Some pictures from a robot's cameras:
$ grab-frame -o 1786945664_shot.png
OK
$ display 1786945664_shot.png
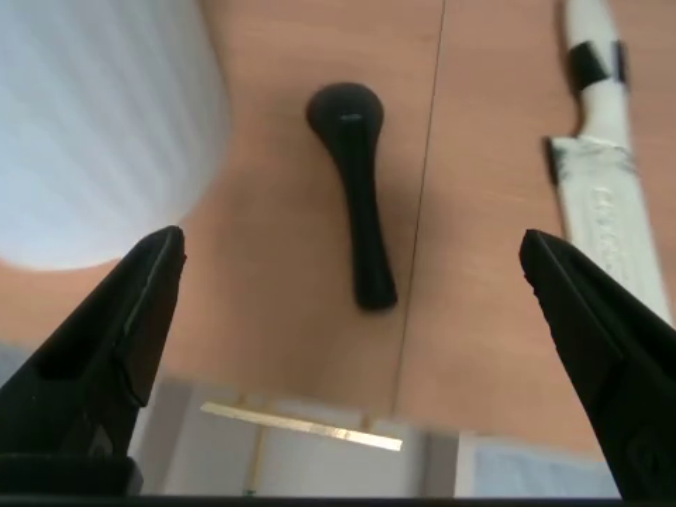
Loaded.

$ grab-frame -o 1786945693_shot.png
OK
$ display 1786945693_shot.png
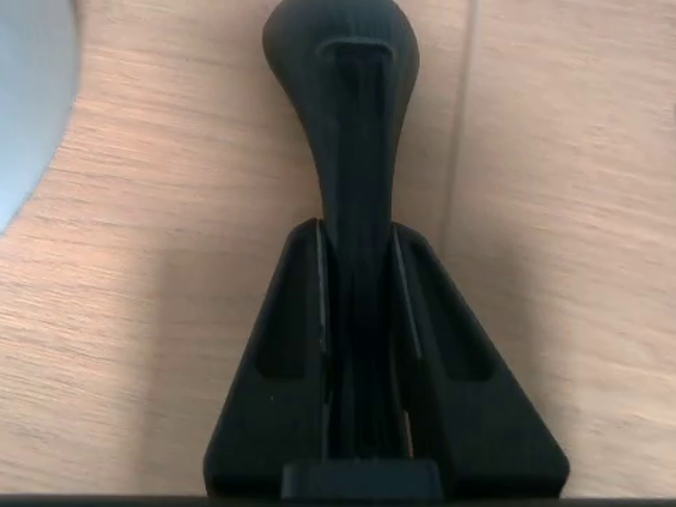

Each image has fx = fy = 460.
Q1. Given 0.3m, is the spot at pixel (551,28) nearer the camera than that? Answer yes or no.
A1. yes

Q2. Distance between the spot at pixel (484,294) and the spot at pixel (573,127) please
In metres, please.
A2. 0.057m

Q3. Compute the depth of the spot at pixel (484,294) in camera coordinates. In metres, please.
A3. 0.131m

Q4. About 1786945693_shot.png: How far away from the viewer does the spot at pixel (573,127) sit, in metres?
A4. 0.139m

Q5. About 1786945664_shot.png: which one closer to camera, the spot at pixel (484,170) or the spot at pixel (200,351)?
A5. the spot at pixel (200,351)

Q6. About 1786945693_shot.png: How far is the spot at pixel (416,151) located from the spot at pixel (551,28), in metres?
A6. 0.061m

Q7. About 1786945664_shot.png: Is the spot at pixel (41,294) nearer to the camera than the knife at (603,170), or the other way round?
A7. the spot at pixel (41,294)

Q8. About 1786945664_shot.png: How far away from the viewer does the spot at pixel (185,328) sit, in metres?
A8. 0.221m

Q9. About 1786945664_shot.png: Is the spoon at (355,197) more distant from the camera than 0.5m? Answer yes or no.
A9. no

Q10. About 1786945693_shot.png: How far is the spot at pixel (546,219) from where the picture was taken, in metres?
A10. 0.133m

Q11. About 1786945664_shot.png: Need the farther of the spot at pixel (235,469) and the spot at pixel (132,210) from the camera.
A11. the spot at pixel (235,469)

